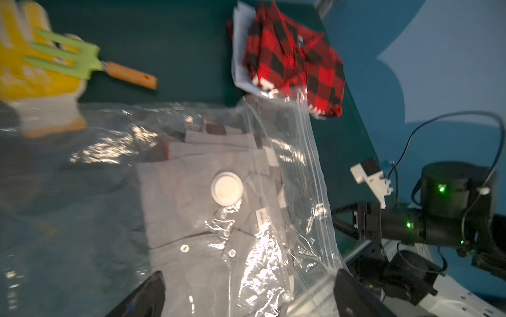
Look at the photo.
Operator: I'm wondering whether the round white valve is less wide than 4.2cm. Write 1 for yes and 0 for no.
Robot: 0
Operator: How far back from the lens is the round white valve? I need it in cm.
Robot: I'd say 29.0cm.
